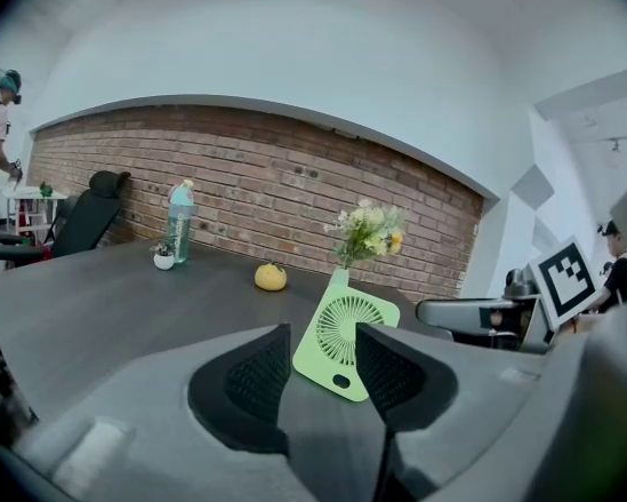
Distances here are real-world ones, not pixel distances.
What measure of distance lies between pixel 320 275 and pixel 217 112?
0.972m

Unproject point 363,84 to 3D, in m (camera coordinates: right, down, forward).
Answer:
(0.205, -0.735, 0.545)

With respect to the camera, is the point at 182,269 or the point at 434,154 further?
the point at 434,154

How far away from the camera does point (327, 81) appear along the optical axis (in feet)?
1.786

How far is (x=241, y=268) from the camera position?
650 mm

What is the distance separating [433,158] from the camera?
62.7 centimetres

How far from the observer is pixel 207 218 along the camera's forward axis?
0.771 meters

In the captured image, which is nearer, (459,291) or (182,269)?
(182,269)

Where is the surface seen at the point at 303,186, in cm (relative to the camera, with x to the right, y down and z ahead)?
(-5.0, -29.3, 76.1)

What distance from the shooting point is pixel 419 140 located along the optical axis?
0.598 m

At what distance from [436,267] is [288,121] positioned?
1114 millimetres

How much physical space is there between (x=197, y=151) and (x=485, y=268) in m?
1.717

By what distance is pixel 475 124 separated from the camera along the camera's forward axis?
0.568 metres

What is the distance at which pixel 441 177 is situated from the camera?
2.499 ft

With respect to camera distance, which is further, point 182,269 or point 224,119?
point 224,119

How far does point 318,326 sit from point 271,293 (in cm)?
27.6

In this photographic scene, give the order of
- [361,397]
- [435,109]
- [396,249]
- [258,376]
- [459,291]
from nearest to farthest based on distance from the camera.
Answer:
[258,376]
[361,397]
[396,249]
[435,109]
[459,291]

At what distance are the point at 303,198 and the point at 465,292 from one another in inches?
44.96

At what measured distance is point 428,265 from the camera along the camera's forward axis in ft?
2.792

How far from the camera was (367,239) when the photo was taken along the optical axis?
0.427 meters

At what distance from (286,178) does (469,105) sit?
1.127m

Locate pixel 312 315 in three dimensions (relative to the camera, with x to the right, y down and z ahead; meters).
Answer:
(-0.005, 0.174, 0.456)

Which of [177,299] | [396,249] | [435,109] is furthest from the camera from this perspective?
[435,109]
